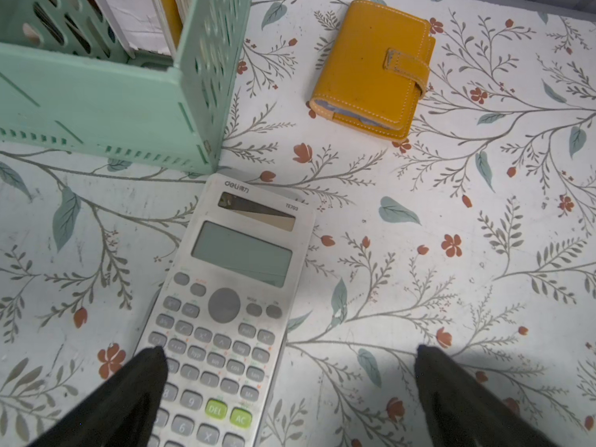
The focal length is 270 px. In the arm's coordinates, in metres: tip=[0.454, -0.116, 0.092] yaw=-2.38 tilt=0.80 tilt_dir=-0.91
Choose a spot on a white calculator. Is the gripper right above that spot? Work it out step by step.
White calculator: at (227, 301)
Going straight down, the gripper lands at: (275, 340)
Gap right in the image ~ -0.028 m
Gap up in the image ~ 0.020 m
Image right, in the arm's axes = (cos(yaw), sin(yaw)) = (cos(-2.38), sin(-2.38)) = (-0.724, -0.690)
Image up, in the arm's axes = (-sin(yaw), cos(yaw)) = (0.690, -0.724)
Move = gap right * image right + gap up * image up = -0.028 * (-0.724, -0.690) + 0.020 * (0.690, -0.724) = (0.034, 0.005) m
New position = tip + move = (0.454, -0.116) + (0.034, 0.005) = (0.488, -0.111) m
Distance to move = sqrt(0.034**2 + 0.005**2) = 0.034 m
Lined up (within 0.02 m)? 0.034 >= 0.02, so no
